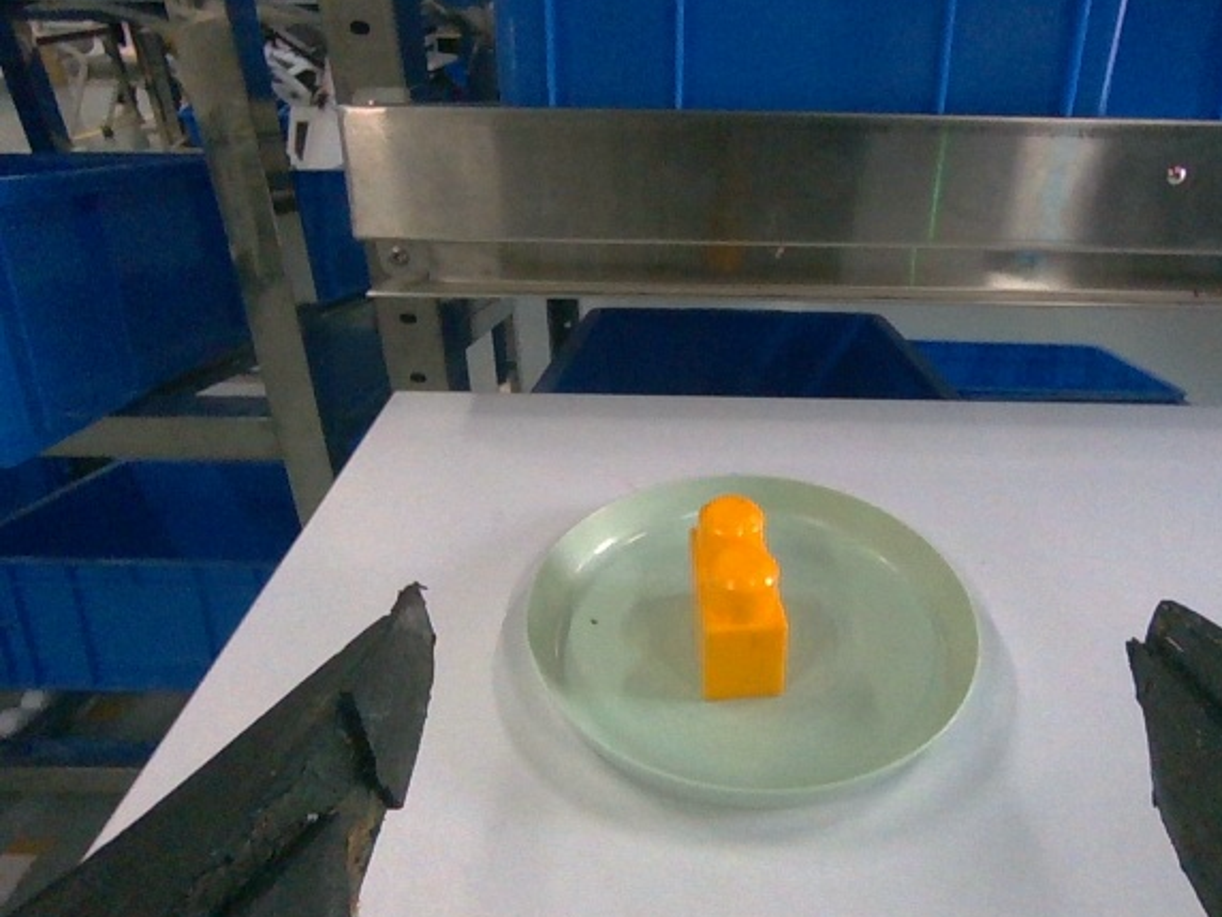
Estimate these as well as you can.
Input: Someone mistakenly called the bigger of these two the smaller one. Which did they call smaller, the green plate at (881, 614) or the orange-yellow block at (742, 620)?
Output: the green plate
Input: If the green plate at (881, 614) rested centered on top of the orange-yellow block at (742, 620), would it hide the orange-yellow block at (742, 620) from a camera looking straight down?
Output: yes
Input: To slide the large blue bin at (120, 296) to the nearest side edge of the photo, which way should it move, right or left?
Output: left
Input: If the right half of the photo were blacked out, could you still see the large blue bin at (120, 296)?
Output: yes
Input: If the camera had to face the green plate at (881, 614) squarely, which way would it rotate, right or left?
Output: right
